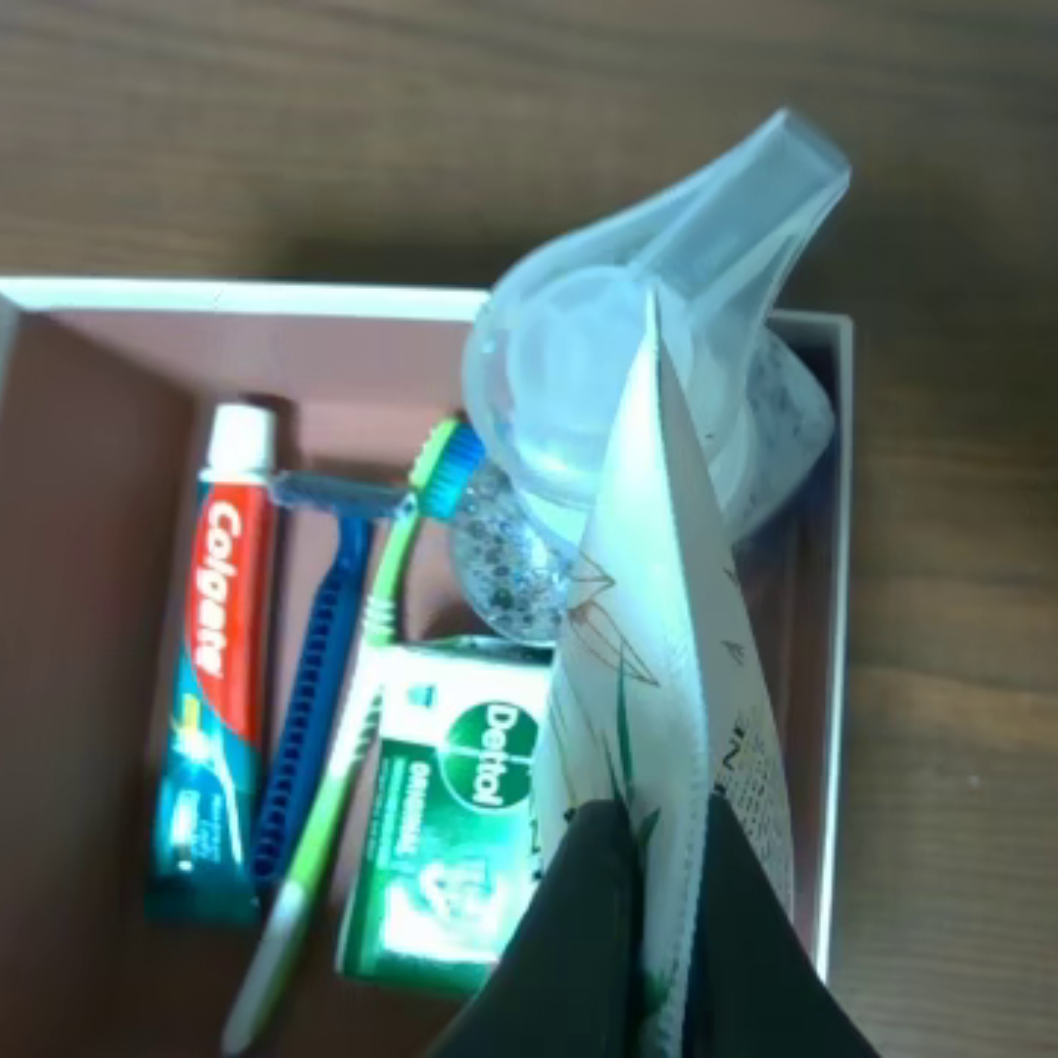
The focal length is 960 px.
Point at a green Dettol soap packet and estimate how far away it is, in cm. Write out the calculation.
Pixel: (448, 853)
Edge pixels: (432, 989), (461, 638)
Span in the image = √((461 − 432)² + (989 − 638)²) = 352 px
Physical span ≈ 8.9 cm
Depth = focal length × physical span / span in the image = 960 × 8.9 / 352 = 24.3 cm
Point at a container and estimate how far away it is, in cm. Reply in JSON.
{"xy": [4, 959], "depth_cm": 22.6}
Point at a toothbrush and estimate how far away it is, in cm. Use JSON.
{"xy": [357, 721], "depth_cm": 26.9}
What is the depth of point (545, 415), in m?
0.127
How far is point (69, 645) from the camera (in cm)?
24.1
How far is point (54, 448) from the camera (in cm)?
22.9
